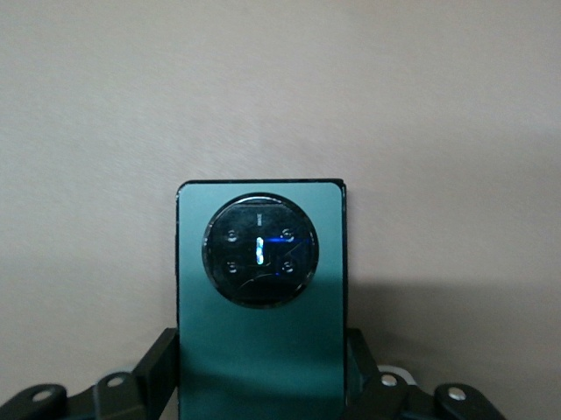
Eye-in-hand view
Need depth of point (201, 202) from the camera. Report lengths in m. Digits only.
0.135
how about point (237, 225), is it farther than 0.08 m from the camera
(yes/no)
Yes
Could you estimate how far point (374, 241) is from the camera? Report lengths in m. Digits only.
0.154
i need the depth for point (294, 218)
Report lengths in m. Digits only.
0.133
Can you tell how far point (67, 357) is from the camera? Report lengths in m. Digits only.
0.156
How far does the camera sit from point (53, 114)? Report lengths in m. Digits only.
0.163
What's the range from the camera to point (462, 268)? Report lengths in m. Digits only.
0.152
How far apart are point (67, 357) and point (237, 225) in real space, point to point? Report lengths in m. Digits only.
0.106
